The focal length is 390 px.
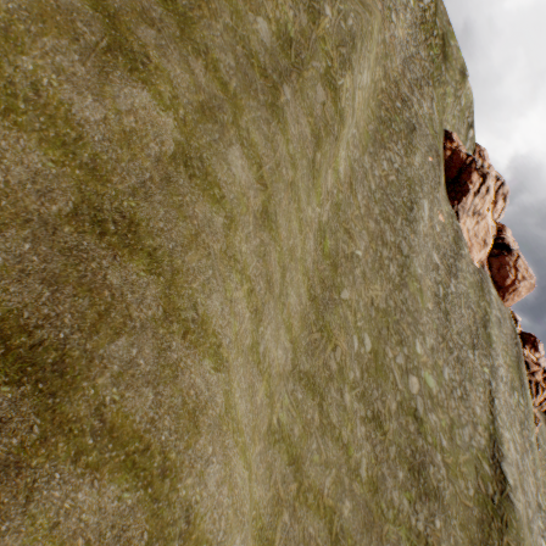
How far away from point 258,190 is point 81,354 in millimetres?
8666

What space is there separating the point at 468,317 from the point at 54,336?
3875 cm

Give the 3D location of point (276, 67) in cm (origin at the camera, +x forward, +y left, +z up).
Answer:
(1717, -19, 905)

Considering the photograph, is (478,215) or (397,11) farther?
(478,215)

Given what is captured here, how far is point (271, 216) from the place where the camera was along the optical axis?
1497 centimetres

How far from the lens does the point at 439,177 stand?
143 feet

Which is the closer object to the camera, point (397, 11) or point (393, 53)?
point (393, 53)

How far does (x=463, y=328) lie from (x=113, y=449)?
35.7 metres

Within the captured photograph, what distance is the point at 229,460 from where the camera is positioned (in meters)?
10.1

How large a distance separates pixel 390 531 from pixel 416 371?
10581mm

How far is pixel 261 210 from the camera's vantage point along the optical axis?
14463 mm

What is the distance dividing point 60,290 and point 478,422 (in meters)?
33.5

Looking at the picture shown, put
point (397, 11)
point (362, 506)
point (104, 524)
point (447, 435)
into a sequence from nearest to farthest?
point (104, 524)
point (362, 506)
point (447, 435)
point (397, 11)

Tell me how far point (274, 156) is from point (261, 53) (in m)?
4.81

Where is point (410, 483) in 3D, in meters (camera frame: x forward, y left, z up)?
(21.81, -7.85, -11.95)

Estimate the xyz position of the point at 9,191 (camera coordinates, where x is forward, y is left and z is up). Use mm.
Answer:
(8075, 5236, 1619)

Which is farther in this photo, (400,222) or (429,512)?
(400,222)

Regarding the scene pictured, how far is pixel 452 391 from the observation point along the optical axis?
99.2 ft

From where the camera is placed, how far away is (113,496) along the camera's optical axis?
757 cm

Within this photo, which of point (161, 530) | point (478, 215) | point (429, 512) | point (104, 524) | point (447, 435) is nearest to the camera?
point (104, 524)

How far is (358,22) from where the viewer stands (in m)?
24.6

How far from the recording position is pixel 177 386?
29.9ft

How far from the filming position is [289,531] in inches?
557
